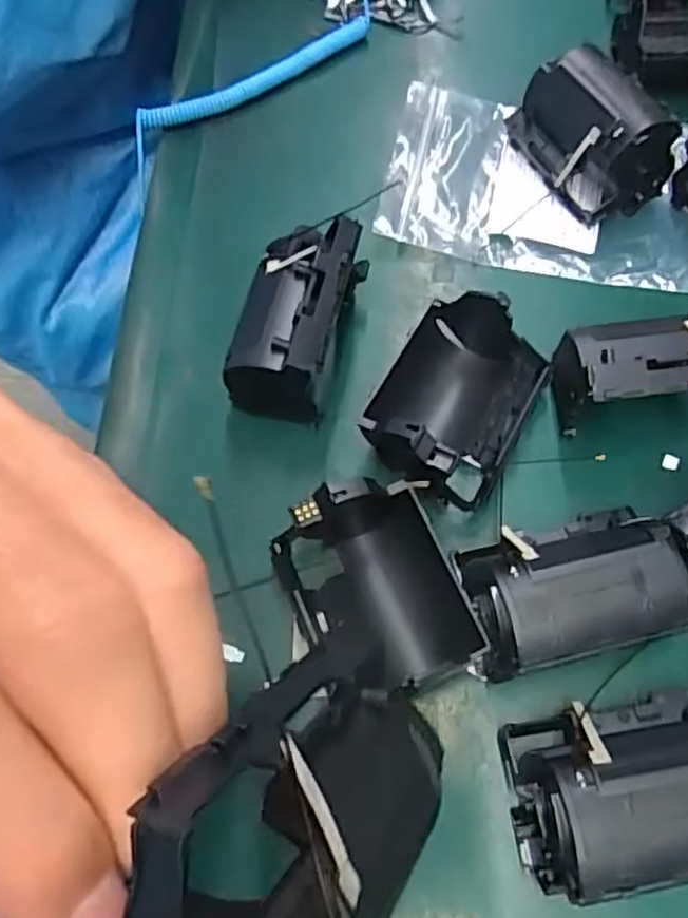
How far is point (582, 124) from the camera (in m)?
0.301
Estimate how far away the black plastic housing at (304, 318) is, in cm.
27.6
